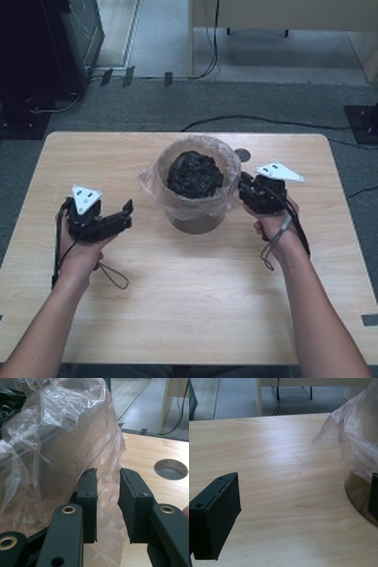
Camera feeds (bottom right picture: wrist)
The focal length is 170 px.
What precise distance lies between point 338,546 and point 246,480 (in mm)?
150

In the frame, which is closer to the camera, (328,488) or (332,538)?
(332,538)

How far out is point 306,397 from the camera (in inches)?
82.49

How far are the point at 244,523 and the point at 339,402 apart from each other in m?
2.17

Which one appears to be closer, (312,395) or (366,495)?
(366,495)

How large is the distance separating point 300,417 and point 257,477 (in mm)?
213

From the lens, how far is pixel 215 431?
345mm

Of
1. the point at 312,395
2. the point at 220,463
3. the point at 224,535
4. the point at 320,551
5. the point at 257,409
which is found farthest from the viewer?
the point at 312,395

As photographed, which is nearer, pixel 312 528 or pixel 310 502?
pixel 312 528

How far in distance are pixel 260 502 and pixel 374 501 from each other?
0.519ft

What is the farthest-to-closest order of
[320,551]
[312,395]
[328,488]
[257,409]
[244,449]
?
[312,395]
[257,409]
[244,449]
[328,488]
[320,551]

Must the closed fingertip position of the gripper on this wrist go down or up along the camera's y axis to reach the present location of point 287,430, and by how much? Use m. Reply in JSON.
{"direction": "up", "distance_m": 0.096}

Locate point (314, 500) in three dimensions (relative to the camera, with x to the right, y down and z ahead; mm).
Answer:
(43, 38, 233)

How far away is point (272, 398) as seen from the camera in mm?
2004

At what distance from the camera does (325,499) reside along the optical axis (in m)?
0.23

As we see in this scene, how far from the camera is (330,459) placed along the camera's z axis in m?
0.30

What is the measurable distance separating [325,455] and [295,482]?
0.289 feet

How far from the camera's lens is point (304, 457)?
298mm

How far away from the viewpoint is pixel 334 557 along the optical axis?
0.593ft

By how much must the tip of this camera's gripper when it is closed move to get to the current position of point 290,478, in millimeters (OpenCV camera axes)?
(-3, 1, 148)

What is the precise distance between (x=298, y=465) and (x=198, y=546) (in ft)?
0.74

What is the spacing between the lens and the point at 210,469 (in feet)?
0.87

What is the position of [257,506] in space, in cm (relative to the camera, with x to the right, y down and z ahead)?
(-3.4, 4.4, 22.2)

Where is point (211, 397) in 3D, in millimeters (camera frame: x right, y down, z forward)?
(-810, -847, 1942)

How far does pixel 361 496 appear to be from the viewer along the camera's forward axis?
0.22 m

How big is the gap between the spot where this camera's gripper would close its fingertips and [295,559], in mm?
106

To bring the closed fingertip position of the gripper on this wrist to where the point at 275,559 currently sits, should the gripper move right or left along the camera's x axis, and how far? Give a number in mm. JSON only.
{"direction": "left", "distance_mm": 22}
